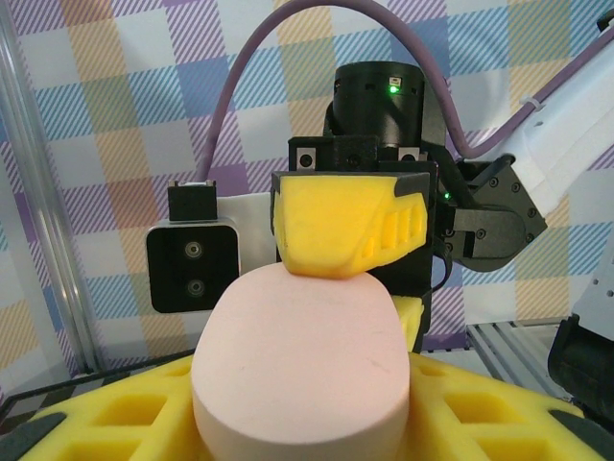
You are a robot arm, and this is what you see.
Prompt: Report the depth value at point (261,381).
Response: Its depth is about 6.2 cm.

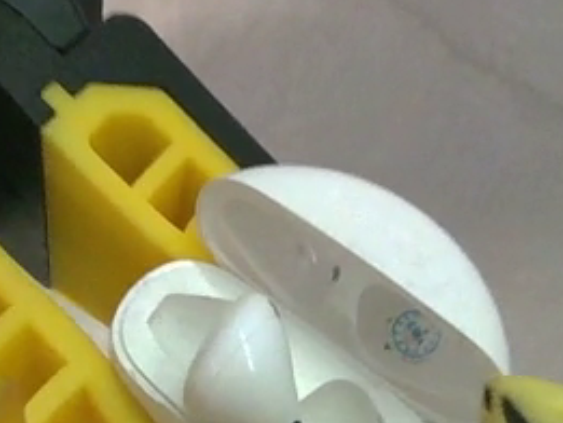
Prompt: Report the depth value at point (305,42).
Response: Its depth is about 42.7 cm.

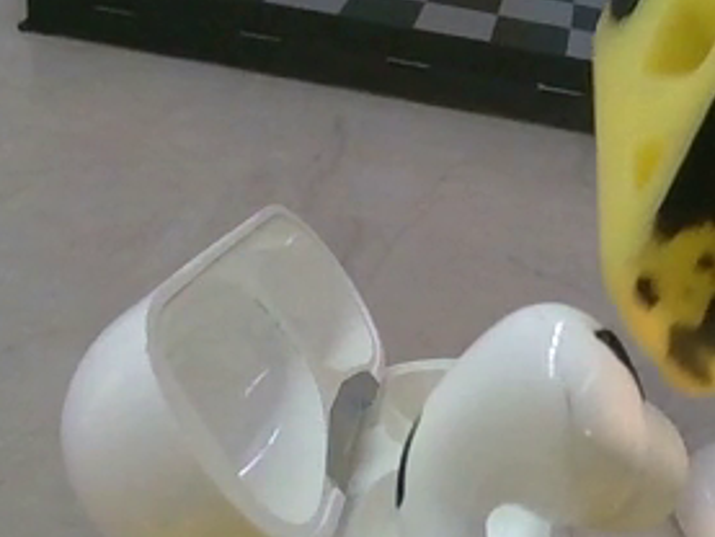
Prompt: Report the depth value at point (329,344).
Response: Its depth is about 10.2 cm.

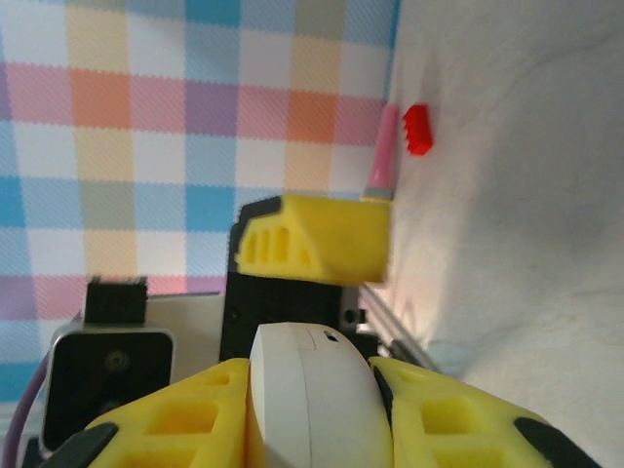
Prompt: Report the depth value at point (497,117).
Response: Its depth is about 38.3 cm.

